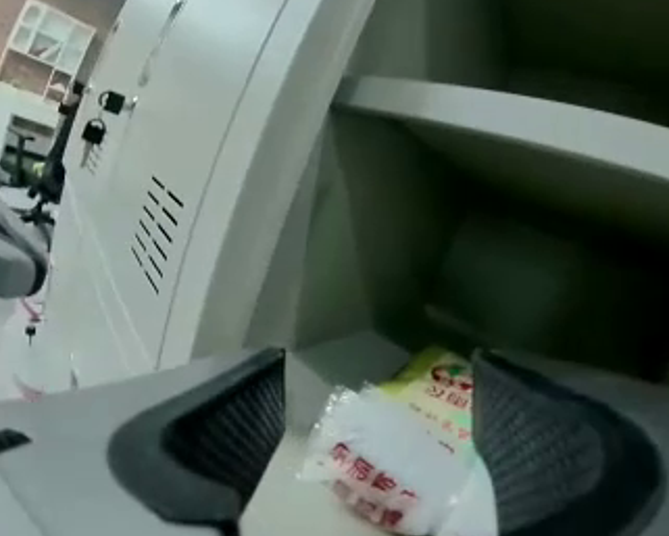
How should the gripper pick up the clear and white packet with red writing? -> It should close gently around the packet so the thin plastic doesn't tear or burst.
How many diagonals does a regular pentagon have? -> A regular pentagon has five diagonals.
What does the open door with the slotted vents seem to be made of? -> It looks like painted metal.
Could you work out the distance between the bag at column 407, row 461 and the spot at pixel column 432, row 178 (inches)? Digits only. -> 11.2
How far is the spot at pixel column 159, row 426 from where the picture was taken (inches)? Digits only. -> 2.0
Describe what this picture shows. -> A gripper with two black ridged fingers is reaching into an open pale locker with a shelf, where plastic packets with red printing lie at the bottom, while a door with keys hanging from it stands open on the left.
